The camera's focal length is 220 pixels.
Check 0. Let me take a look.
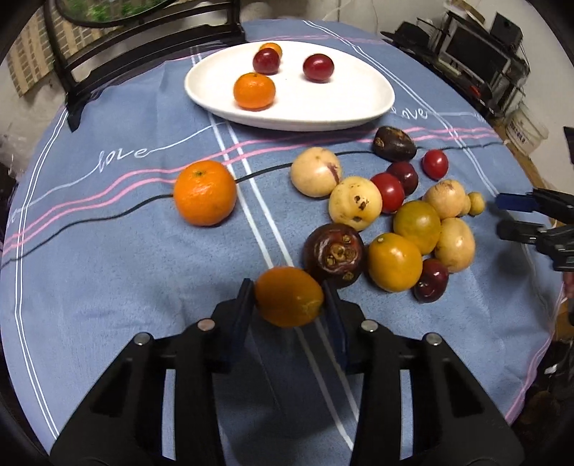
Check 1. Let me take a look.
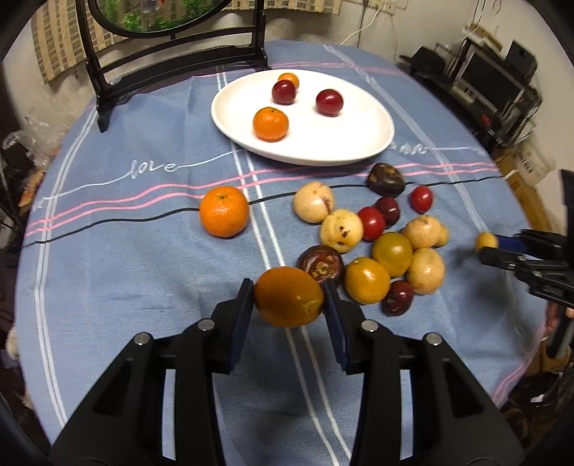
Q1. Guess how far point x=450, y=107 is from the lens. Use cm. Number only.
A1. 75.1

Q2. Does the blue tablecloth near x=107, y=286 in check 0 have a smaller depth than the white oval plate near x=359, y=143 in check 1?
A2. yes

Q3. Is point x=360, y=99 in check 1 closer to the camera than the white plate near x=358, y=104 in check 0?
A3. no

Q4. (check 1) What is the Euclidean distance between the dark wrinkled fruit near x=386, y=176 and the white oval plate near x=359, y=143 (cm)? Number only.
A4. 7.1

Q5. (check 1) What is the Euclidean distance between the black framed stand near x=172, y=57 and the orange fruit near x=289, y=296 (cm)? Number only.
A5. 47.3

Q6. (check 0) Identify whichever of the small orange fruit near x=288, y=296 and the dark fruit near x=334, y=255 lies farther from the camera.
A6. dark fruit

